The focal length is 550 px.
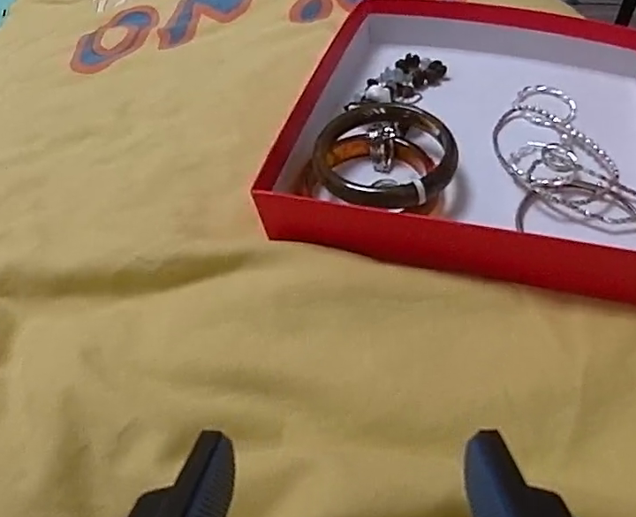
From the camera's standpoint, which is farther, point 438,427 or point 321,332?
point 321,332

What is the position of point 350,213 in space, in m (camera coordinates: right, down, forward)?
(0.014, -0.020, 0.240)

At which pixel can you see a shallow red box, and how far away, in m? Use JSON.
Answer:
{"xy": [447, 245], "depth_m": 0.232}

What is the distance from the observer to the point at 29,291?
10.86 inches

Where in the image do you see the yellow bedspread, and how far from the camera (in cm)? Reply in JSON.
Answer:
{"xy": [94, 280], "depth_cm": 27.2}

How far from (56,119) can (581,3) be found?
166.1 centimetres

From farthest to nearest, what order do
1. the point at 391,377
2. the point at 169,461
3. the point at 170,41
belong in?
the point at 170,41
the point at 391,377
the point at 169,461

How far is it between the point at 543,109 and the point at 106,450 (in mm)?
309

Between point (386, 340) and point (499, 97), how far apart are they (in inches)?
7.59

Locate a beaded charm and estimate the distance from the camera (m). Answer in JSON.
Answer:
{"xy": [413, 74], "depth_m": 0.339}

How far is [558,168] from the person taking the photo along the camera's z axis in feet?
0.918

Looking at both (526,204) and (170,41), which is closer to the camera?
(526,204)

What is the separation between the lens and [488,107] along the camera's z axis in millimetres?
322

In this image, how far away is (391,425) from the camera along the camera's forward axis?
0.665 ft

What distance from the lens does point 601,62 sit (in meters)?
0.327

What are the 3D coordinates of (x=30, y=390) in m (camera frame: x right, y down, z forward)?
(-0.139, 0.060, 0.228)

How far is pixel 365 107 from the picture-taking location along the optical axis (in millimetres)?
305

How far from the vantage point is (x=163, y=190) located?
30.7 centimetres

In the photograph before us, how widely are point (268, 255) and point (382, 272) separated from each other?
0.187ft

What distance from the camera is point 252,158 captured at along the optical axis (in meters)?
0.315
